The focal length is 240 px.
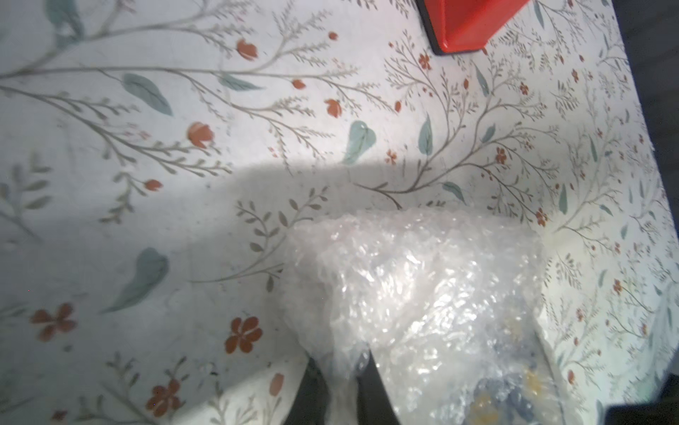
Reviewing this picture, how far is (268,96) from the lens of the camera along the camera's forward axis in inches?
5.28

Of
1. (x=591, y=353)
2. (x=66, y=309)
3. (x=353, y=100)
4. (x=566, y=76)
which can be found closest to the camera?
(x=66, y=309)

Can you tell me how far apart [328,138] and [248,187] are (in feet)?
0.182

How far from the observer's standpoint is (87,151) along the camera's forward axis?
99mm

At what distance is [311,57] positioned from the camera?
14.8 centimetres

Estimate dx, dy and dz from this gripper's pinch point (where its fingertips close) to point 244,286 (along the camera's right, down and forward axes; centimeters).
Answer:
(-4.7, -1.6, 2.3)

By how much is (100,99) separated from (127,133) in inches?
0.65

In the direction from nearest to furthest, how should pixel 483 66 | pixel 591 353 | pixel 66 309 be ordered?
pixel 66 309, pixel 483 66, pixel 591 353

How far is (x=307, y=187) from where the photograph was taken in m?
0.137

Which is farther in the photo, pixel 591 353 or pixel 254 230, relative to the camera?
pixel 591 353

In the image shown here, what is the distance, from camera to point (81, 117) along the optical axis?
0.100 meters

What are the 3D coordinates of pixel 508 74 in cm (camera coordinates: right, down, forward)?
(17.1, -13.0, 24.0)

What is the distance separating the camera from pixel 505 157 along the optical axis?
0.728 ft

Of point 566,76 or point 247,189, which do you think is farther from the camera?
point 566,76

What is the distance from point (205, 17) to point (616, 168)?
0.494m

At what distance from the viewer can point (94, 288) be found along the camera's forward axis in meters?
0.095

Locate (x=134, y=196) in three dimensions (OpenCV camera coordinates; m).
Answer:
(-0.090, -0.007, 0.104)

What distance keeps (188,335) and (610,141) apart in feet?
1.682

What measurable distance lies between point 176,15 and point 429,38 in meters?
0.179

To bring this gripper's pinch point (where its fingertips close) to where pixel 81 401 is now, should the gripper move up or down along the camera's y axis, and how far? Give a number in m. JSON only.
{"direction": "down", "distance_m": 0.017}

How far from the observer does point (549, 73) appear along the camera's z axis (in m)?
0.276

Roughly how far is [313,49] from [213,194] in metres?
0.104

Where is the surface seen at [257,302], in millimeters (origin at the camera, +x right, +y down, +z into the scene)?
(-41, 43, 120)

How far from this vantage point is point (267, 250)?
0.125m

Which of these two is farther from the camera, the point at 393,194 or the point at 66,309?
the point at 393,194

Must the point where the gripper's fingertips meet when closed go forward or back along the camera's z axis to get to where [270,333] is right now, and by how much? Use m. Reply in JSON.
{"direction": "forward", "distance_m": 0.025}

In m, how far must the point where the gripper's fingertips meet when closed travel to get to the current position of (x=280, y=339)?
0.042
